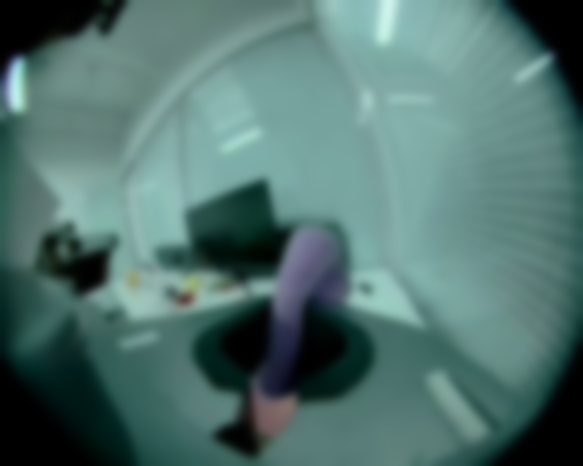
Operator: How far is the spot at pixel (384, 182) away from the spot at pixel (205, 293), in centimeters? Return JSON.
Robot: {"estimate_cm": 109.5}
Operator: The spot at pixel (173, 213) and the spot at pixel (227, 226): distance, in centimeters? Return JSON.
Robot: {"estimate_cm": 89.6}
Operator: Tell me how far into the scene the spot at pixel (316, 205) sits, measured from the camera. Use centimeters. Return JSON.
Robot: {"estimate_cm": 66.9}
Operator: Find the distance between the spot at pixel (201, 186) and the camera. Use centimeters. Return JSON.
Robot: {"estimate_cm": 87.9}
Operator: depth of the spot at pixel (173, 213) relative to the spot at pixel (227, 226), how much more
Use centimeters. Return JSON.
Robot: {"estimate_cm": 43.0}
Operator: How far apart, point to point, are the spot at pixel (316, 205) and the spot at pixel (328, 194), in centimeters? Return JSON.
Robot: {"estimate_cm": 7.8}
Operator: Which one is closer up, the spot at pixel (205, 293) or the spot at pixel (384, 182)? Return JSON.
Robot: {"estimate": "spot at pixel (384, 182)"}
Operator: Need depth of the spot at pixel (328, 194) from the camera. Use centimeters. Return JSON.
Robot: {"estimate_cm": 64.2}
